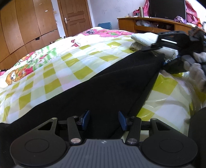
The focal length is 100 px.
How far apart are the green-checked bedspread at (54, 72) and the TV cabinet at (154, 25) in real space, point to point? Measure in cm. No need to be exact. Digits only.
127
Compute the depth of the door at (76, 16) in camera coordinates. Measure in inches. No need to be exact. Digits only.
79
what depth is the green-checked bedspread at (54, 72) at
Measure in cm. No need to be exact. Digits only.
33
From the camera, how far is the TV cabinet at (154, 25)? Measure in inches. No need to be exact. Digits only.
36
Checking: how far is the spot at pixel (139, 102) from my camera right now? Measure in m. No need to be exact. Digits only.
0.16
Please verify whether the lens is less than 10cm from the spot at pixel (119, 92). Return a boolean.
False
